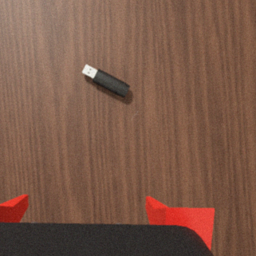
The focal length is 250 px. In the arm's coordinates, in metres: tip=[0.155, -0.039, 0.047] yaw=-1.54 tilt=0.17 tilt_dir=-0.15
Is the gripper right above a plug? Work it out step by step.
Plug: pixel (107, 80)
Where the gripper would land: (90, 180)
Error right in the picture ≈ 0.014 m
Error up in the picture ≈ 0.093 m
Picture right, in the arm's axes = (cos(yaw), sin(yaw)) = (cos(-1.54), sin(-1.54)) = (0.031, -1.000)
Picture up, in the arm's axes = (-sin(yaw), cos(yaw)) = (1.000, 0.031)
Move = error right × picture right + error up × picture up = 0.014 × (0.031, -1.000) + 0.093 × (1.000, 0.031) = (0.093, -0.011) m
Target = tip + move = (0.155, -0.039) + (0.093, -0.011) = (0.248, -0.050) m
Length of the move = √(0.093² + (-0.011)²) = 0.094 m
Lined up (within 0.02 m)? 0.094 ≥ 0.02, so no
